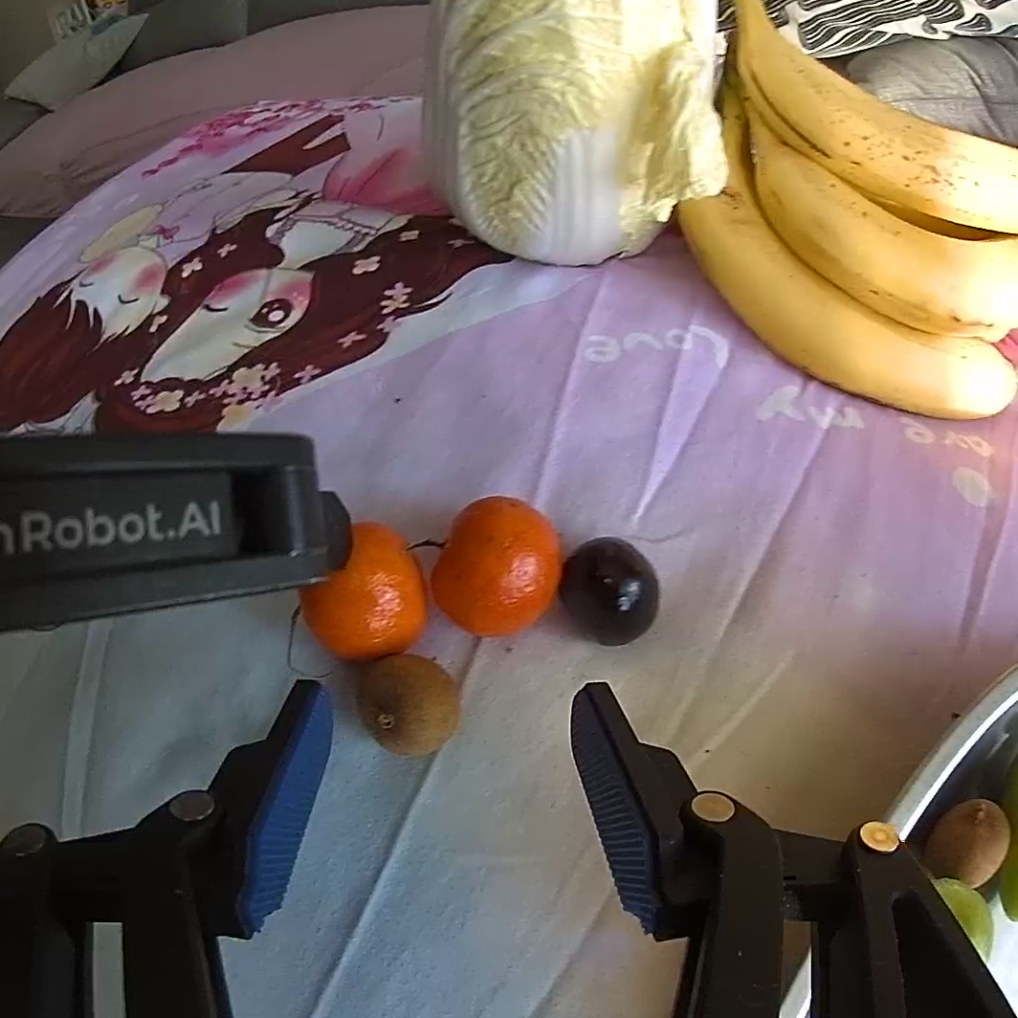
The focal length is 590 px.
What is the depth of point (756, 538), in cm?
15.9
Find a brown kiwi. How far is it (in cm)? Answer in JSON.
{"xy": [408, 701], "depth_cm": 13.7}
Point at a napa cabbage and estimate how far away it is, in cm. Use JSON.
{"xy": [568, 65], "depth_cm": 13.3}
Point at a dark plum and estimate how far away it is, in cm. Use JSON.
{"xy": [608, 588], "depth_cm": 14.2}
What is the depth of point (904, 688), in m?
0.126
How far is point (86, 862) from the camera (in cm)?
6.2
